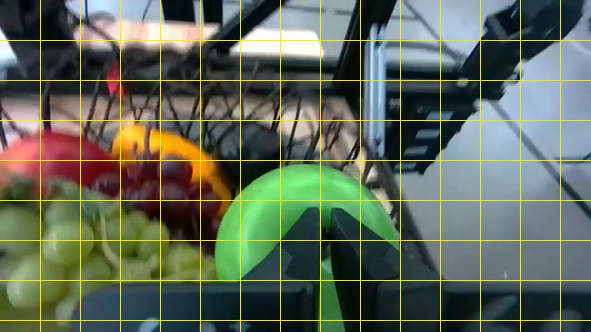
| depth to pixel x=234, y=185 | 26.1cm. |
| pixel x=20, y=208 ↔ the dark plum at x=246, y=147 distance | 15.4cm. |
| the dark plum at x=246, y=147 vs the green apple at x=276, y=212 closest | The green apple. |
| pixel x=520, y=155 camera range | 198.4cm. |
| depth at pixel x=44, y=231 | 13.4cm. |
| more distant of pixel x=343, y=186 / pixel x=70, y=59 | Pixel x=70, y=59. |
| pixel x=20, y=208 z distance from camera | 13.3cm. |
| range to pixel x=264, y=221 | 10.8cm. |
